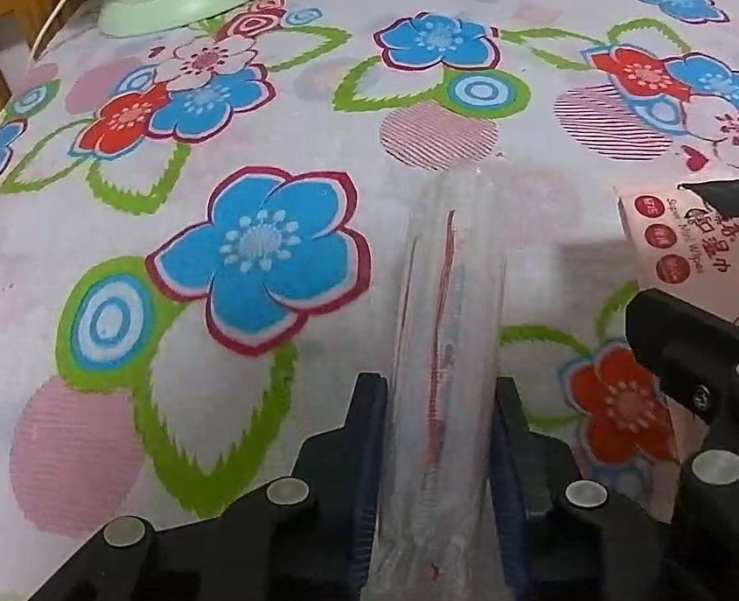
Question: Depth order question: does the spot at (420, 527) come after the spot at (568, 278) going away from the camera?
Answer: Nope

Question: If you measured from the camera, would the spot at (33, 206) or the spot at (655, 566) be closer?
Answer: spot at (655, 566)

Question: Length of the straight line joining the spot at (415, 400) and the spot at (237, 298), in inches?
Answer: 4.0

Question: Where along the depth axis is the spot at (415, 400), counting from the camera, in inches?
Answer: 4.2

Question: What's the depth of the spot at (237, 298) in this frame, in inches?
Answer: 7.4

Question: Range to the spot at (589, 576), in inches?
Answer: 2.4

